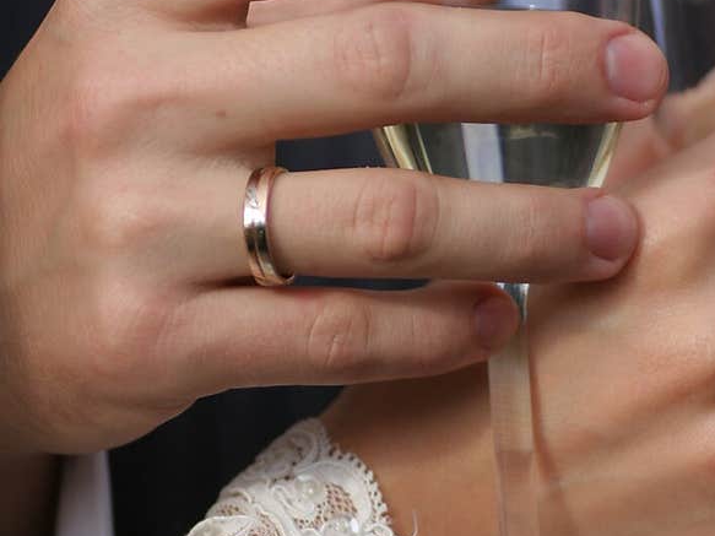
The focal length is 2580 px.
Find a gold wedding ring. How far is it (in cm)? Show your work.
Pixel: (261, 228)
Edges: (256, 167), (265, 283)
Apparent size = √((265 − 256)² + (283 − 167)²) = 116 px
Real size ≈ 2.1 cm
Depth = focal length × real size / apparent size = 2580 × 2.1 / 116 = 46.7 cm
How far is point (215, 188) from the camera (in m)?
0.47
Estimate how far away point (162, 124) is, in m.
0.47
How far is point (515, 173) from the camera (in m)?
0.47
